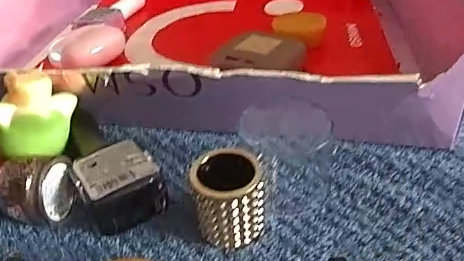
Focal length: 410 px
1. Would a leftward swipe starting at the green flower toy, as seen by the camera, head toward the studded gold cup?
No.
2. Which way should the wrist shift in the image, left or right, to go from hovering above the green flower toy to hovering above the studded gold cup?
Right.
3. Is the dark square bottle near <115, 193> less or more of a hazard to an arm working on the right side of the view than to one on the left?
Less.
